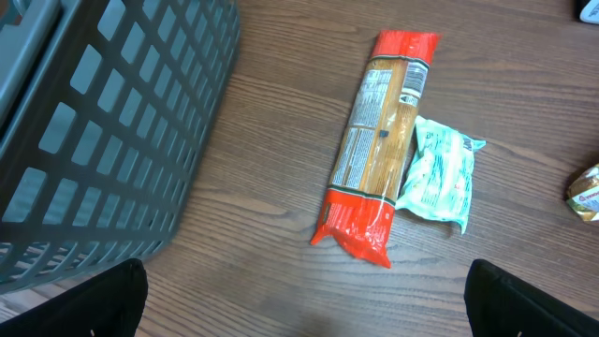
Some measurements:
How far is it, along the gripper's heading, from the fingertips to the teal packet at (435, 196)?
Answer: Roughly 217 mm.
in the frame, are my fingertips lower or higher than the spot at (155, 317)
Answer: The fingertips are higher in the frame.
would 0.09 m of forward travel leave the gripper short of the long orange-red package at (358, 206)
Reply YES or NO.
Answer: YES.
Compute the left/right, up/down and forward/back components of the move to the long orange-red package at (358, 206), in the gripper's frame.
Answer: It's 63 mm right, 109 mm down and 207 mm forward in the gripper's frame.
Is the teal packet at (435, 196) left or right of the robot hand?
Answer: For the teal packet at (435, 196), it's right.
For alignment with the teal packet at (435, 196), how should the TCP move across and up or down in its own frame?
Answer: To line the gripper up with the teal packet at (435, 196) in its own frame, it should move 148 mm right and 101 mm down.
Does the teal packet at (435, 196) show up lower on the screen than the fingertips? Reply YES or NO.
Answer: NO.
